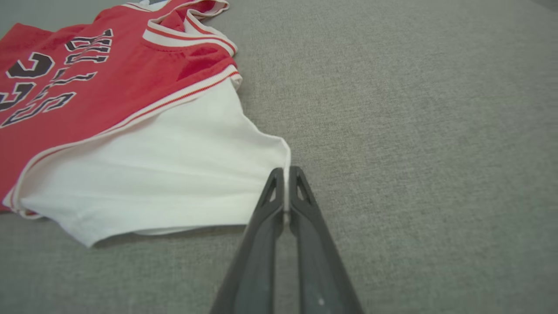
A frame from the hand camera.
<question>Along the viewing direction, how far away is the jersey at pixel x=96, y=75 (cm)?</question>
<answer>About 18.5 cm.</answer>
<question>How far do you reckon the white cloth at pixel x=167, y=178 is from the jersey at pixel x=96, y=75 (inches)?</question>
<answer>About 5.7 in.</answer>
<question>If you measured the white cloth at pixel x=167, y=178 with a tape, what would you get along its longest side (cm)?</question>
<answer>About 12.6 cm.</answer>
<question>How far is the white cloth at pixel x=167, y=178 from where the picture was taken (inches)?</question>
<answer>About 4.8 in.</answer>
